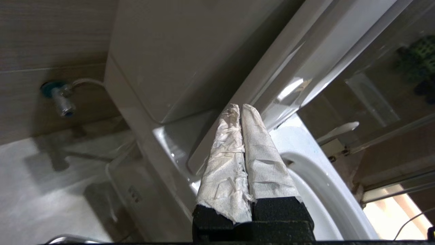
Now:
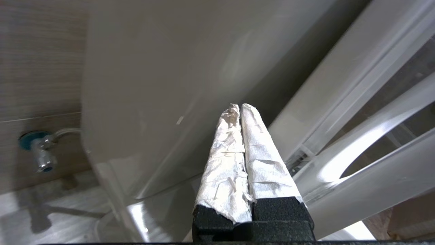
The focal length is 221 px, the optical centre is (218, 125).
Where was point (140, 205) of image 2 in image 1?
[162, 129]
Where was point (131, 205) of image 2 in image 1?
[155, 129]
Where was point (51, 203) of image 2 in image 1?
[66, 148]
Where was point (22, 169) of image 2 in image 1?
[41, 116]
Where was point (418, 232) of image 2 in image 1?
[376, 179]
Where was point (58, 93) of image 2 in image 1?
[76, 45]
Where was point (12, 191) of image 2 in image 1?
[31, 137]
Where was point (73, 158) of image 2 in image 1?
[83, 108]
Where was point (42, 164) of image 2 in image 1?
[66, 109]
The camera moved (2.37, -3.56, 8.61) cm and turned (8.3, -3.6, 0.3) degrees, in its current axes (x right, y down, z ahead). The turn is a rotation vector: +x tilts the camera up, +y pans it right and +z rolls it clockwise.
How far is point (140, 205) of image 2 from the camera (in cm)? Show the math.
Match in image 1: (162, 129)
Lens distortion: small
Without the rotation = (162, 129) rotated by (-8.3, 3.6, -0.3) degrees = (176, 161)
Disparity in y = 161 - 205 = -44 px
Pixels from centre = 161 - 125 = 36 px
Depth = (focal length · move down - pixels from centre · move ahead) / disparity = (221 · (-3.56) - 36 · 8.61) / (-44) = (-786.76 - 309.96) / (-44) = -1096.72 / (-44) = 24.9 cm
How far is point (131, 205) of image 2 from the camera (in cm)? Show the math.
Match in image 1: (155, 129)
Lens distortion: small
Without the rotation = (155, 129) rotated by (-8.3, 3.6, -0.3) degrees = (169, 161)
Disparity in y = 161 - 205 = -44 px
Pixels from centre = 161 - 125 = 36 px
Depth = (focal length · move down - pixels from centre · move ahead) / disparity = (221 · (-3.56) - 36 · 8.61) / (-44) = (-786.76 - 309.96) / (-44) = -1096.72 / (-44) = 24.9 cm
